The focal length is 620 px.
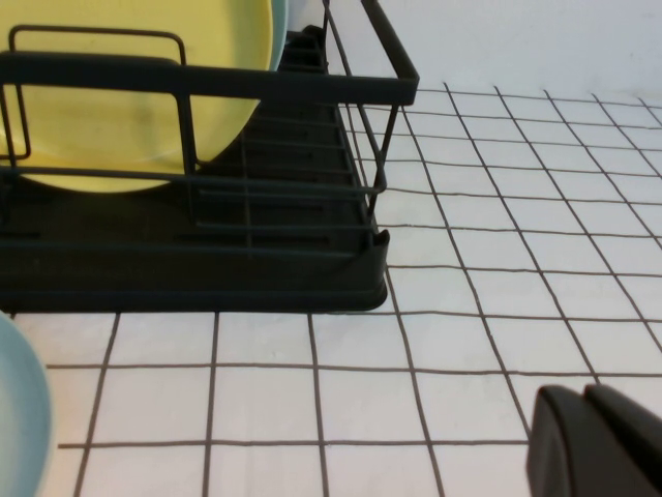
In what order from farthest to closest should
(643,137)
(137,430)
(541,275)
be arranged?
1. (643,137)
2. (541,275)
3. (137,430)

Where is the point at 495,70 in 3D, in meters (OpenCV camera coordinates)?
(0.156, -0.167, 0.568)

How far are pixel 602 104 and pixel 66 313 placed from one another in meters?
0.50

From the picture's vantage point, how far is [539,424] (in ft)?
0.36

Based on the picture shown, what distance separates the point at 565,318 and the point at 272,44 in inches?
8.88

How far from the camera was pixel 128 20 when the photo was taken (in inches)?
13.75

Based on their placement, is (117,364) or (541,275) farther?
(541,275)

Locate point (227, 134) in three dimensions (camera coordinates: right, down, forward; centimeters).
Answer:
(-5.5, -7.1, 36.3)

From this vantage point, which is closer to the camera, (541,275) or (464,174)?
(541,275)

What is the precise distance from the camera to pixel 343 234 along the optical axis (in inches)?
13.91

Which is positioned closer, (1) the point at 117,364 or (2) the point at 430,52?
(1) the point at 117,364

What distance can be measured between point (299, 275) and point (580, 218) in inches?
8.66

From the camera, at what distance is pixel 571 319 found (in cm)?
35.3

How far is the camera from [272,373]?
293 mm

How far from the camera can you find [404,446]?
274 millimetres

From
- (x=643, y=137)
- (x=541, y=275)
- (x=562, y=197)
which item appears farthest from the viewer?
(x=643, y=137)

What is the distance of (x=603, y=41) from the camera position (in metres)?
0.56

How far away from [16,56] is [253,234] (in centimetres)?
14.8

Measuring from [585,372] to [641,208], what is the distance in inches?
7.28

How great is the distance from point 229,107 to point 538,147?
0.26 m

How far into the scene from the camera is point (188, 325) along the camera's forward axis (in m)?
0.31

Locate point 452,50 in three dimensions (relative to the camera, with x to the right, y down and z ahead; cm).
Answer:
(11.3, -18.0, 55.0)

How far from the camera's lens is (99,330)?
29.8 centimetres
